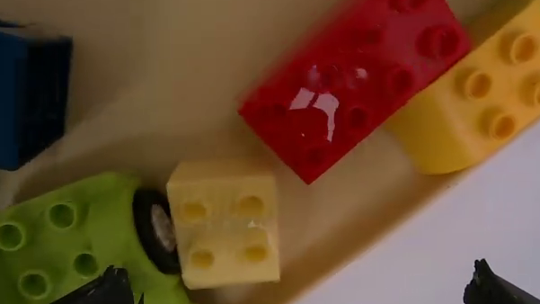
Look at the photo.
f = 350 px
Prompt: To get the orange-yellow block near [490, 88] sliding toward the longer red block near [355, 69], which side of it do I hit, left or right, camera view?
Response: Right

Prompt: The dark blue block near [35, 92] would end up on which side, right or left, if the picture were turned through 360°?
Response: Left

Prompt: Which side edge of the image is the longer red block near [355, 69] not nearer to than the dark blue block near [35, 92], right or left?
Response: Left

Prompt: Drawing a vertical divider line midway between the pale yellow block near [225, 224] and the orange-yellow block near [490, 88], which side of it is the orange-yellow block near [490, 88] on, left or right?
Response: Right

